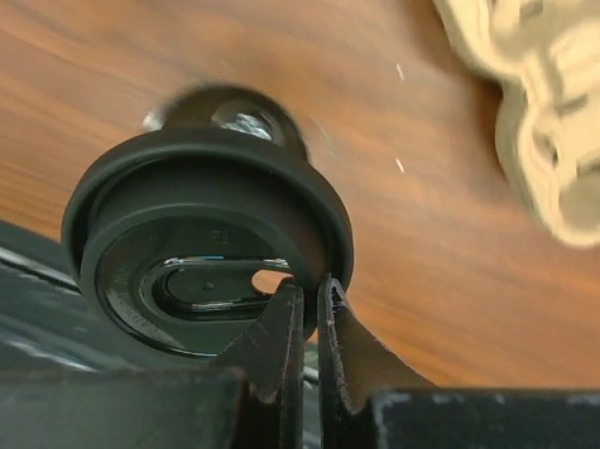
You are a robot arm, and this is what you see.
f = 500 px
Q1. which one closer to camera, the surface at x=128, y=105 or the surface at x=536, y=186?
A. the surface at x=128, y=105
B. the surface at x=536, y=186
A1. B

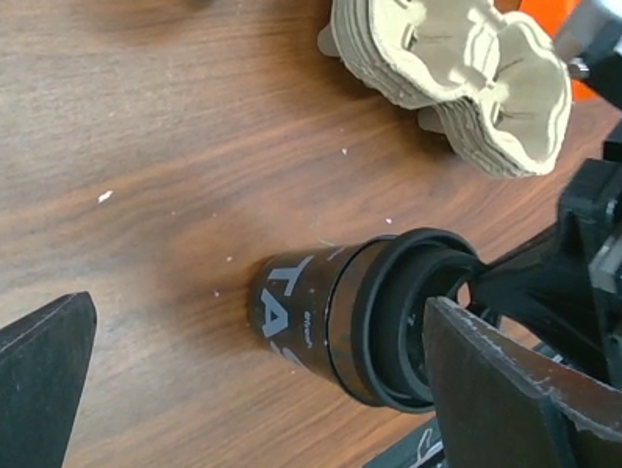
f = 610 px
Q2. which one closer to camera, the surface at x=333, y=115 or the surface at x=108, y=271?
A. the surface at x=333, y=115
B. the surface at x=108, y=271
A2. B

